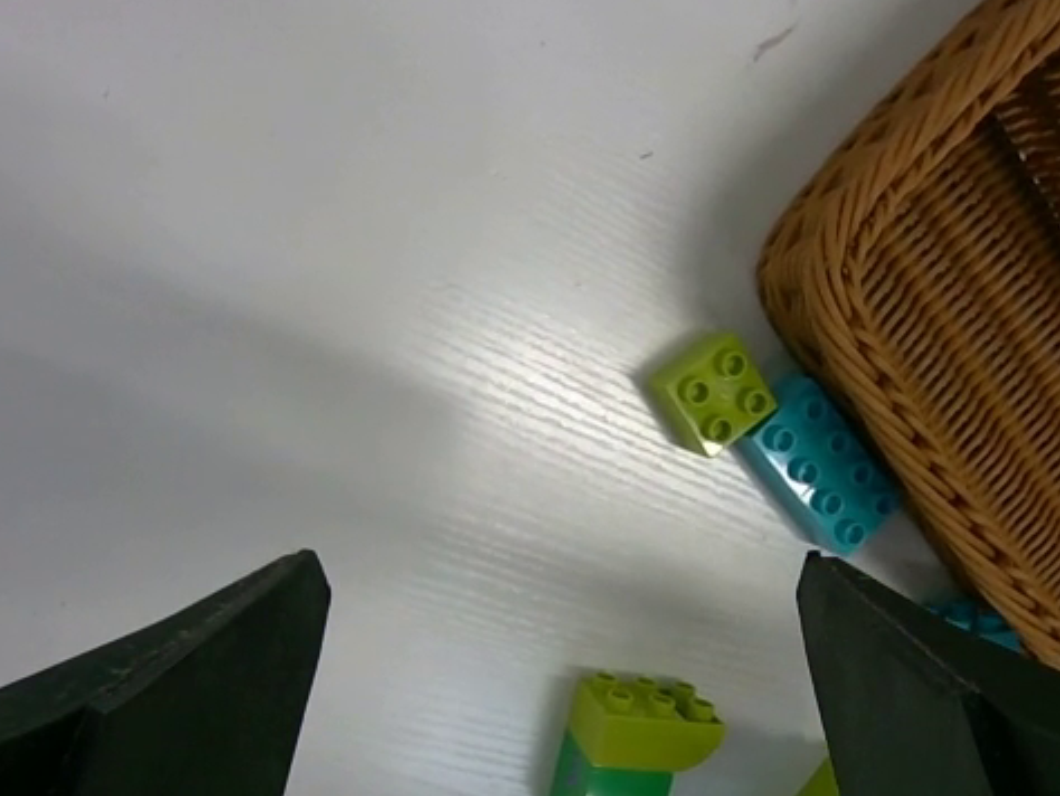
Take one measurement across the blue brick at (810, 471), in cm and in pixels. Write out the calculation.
Actual span: about 3.5 cm
Edge pixels: (777, 498), (854, 436)
Span in pixels = sqrt((854 - 777)^2 + (498 - 436)^2) = 99 px
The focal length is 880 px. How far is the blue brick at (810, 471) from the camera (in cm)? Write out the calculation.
Depth = focal length * actual span / span in pixels = 880 * 3.5 / 99 = 31.1 cm
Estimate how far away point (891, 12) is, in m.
0.314
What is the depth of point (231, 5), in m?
0.250
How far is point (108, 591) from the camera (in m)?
0.267
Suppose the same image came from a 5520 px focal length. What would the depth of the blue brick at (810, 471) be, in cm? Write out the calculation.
Depth = focal length * actual span / span in pixels = 5520 * 3.5 / 99 = 195.2 cm
